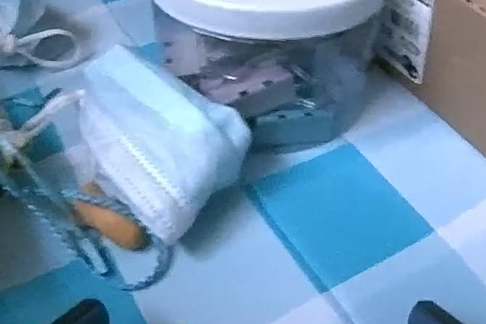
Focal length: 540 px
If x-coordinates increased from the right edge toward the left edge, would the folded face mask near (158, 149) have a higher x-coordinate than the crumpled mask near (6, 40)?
no
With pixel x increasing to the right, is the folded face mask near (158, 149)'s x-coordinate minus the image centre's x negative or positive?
negative
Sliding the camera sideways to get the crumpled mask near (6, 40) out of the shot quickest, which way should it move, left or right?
right
